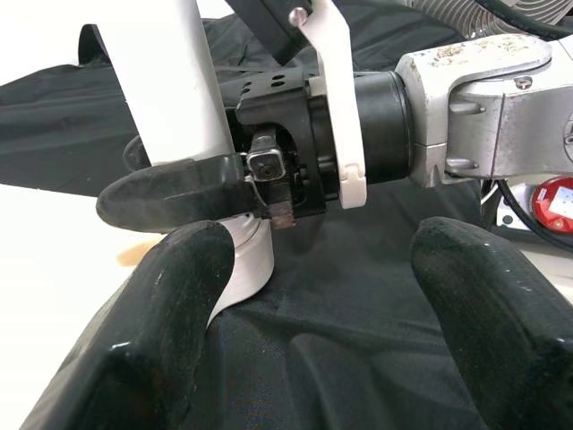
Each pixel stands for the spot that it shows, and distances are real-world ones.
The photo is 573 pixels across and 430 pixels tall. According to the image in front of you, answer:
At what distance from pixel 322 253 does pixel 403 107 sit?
0.418 feet

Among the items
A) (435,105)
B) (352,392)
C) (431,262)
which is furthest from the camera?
(352,392)

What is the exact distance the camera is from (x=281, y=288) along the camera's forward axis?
22.5 centimetres

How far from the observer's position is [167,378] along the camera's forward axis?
61 mm

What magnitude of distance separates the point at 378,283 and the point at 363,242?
34mm

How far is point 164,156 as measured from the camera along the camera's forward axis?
0.460 ft

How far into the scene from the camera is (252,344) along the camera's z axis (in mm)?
199

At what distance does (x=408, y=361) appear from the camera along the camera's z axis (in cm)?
18.1

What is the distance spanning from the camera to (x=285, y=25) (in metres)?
0.11

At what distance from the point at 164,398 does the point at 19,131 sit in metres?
0.49

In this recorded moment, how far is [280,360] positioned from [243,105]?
0.13 m

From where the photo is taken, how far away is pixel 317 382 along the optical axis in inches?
7.04

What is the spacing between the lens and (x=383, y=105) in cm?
13.2

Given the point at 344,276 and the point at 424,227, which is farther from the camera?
the point at 344,276

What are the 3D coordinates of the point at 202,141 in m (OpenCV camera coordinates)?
(-0.033, -0.029, 0.139)

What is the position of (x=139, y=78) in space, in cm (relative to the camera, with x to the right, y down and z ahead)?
(-5.5, -5.1, 13.3)

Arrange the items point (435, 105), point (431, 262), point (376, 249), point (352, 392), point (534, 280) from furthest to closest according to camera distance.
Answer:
point (376, 249)
point (352, 392)
point (435, 105)
point (431, 262)
point (534, 280)

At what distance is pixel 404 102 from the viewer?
13.3 cm

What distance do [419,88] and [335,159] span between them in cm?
3.8

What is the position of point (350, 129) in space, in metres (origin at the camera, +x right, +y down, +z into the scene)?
(0.021, -0.030, 0.124)

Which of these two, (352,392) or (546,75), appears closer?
(546,75)

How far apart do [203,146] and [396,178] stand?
7.9 cm

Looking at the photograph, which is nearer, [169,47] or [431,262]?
[431,262]
